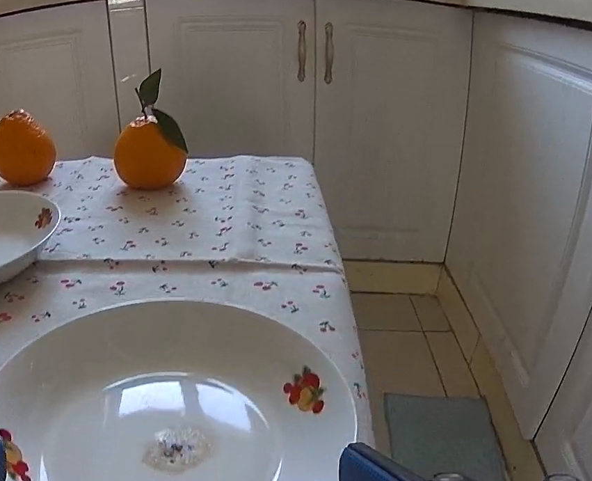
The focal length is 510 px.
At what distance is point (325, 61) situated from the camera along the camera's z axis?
1149 millimetres

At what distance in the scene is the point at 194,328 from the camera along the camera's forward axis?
291 millimetres

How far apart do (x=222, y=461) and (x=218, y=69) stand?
41.50 inches

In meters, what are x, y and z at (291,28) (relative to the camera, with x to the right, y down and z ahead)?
(0.010, -0.481, 1.113)

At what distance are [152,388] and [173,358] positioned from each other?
0.023 m

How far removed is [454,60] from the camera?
1153 millimetres

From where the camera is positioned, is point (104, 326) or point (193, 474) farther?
point (104, 326)

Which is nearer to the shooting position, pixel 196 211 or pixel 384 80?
pixel 196 211

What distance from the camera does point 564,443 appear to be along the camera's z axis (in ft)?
2.358

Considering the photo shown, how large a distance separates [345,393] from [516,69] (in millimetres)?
905

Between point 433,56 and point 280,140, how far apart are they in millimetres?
425

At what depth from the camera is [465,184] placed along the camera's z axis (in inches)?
48.98

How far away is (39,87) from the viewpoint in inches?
44.10

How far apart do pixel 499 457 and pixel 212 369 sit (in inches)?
33.63

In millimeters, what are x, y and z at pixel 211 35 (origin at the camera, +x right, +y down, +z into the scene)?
(-170, -471, 1108)

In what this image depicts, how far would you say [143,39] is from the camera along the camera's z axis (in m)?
1.098

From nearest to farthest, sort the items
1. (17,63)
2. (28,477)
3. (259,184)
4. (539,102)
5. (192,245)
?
1. (28,477)
2. (192,245)
3. (259,184)
4. (539,102)
5. (17,63)

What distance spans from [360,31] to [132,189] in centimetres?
78.1

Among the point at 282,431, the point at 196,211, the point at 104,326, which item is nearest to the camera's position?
the point at 282,431

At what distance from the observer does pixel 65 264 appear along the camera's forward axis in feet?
1.285

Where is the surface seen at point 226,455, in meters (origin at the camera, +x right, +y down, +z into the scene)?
(-0.031, 0.102, 0.231)

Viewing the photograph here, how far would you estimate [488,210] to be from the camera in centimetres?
111.0
